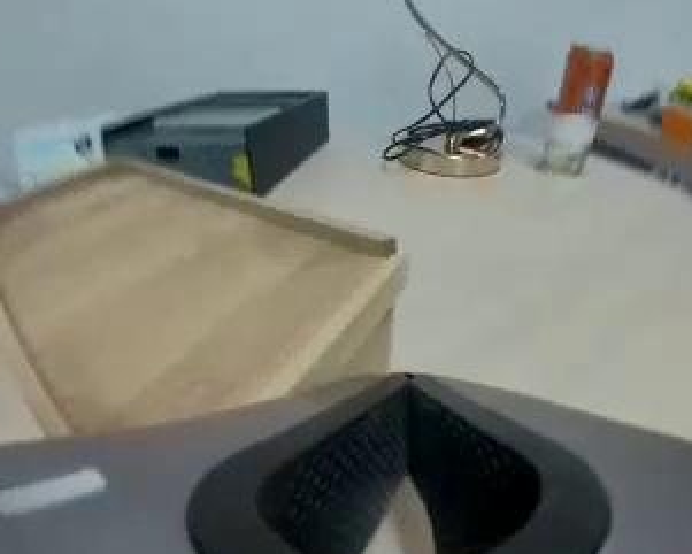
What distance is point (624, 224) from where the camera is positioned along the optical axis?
287 millimetres

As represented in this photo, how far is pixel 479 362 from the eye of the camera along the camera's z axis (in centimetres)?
19.3

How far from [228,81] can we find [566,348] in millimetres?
650

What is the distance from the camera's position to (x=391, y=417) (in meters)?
0.104

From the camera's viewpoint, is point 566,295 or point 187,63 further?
point 187,63

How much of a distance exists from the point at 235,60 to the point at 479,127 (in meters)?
0.447

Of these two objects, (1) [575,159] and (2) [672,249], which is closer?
(2) [672,249]

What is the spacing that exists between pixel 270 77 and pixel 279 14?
0.374ft

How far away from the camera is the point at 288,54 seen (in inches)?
21.79

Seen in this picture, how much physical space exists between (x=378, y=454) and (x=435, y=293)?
0.156 m

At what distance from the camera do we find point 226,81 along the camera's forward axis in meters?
0.564

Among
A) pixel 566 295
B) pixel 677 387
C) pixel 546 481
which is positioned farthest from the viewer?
pixel 566 295

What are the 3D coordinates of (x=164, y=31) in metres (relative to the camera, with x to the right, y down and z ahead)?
(-0.339, -0.410, 0.495)

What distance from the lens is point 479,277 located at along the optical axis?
25.0 centimetres

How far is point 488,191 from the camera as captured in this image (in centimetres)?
35.3

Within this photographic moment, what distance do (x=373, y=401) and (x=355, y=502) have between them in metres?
0.028

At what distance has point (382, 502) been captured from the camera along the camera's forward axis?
103mm

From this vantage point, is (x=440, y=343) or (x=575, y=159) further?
(x=575, y=159)

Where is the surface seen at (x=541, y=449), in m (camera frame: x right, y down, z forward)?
(0.040, 0.039, 0.067)

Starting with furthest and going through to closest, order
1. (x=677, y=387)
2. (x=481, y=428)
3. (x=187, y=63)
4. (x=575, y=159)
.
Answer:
(x=187, y=63) → (x=575, y=159) → (x=677, y=387) → (x=481, y=428)

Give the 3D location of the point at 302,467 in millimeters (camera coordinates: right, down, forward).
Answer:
(-10, 41, 73)

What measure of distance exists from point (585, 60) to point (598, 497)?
0.426m

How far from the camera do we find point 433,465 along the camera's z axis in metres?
0.102
